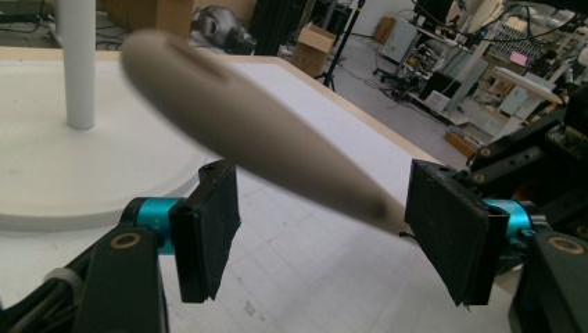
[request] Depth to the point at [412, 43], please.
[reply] The camera depth at the point at [412, 43] is 3.46m.
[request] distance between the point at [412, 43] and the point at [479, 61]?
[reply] The segment joining the point at [412, 43] and the point at [479, 61] has a length of 0.74m.
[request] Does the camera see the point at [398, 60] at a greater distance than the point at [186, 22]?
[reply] Yep
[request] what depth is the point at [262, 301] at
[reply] Relative to the camera, the point at [262, 301] sits at a depth of 0.20m.
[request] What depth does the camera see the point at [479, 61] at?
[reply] Measured from the camera, the point at [479, 61] is 3.11m away.
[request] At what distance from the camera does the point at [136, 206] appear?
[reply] In camera coordinates, the point at [136, 206] has a depth of 0.08m.
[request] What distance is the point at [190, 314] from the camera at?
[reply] From the viewpoint of this photo, the point at [190, 314] is 0.17m away.
